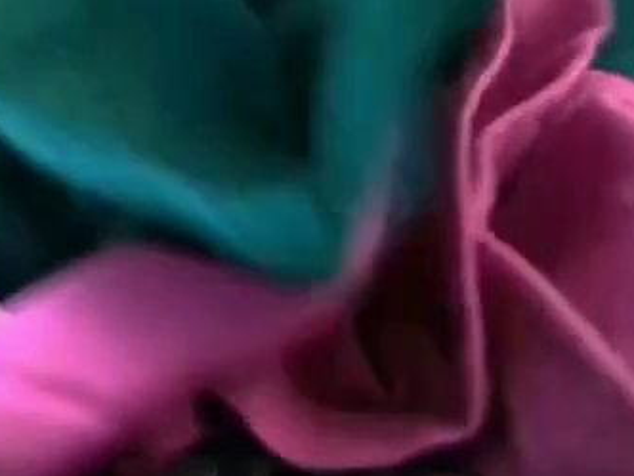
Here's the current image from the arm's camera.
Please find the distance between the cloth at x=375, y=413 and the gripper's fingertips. About 1.1 inches.
